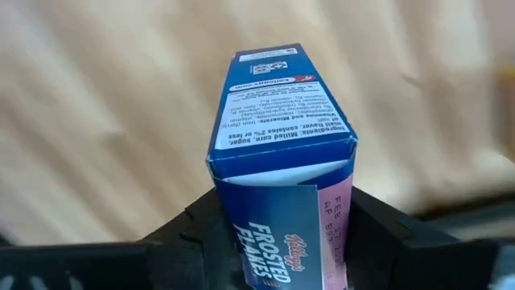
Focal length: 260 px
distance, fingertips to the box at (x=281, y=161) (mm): 52
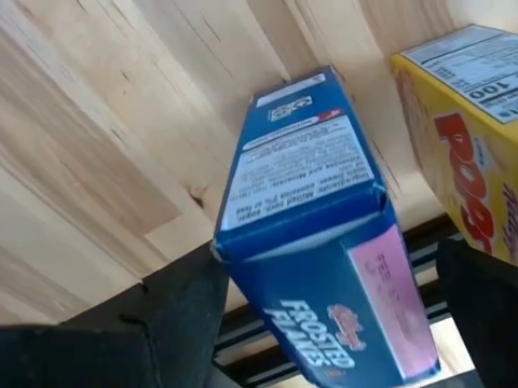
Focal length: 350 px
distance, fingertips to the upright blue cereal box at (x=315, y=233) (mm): 38
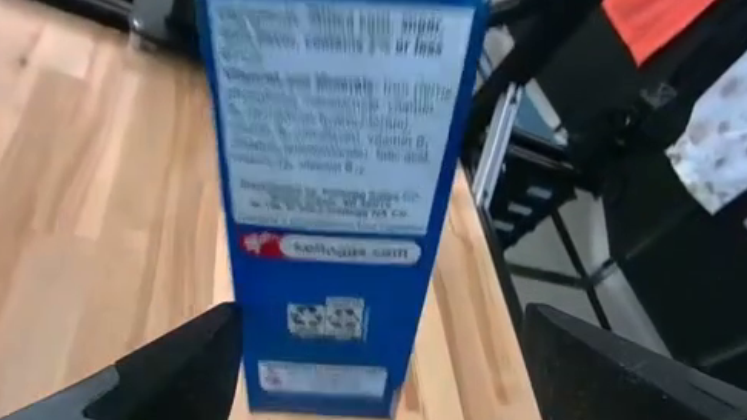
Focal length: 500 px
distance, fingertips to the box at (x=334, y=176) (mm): 37
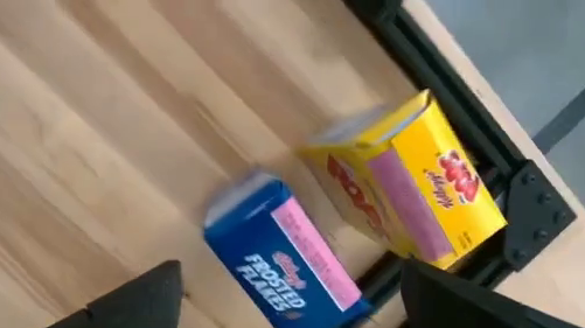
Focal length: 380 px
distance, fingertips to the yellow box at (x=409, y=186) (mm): 75
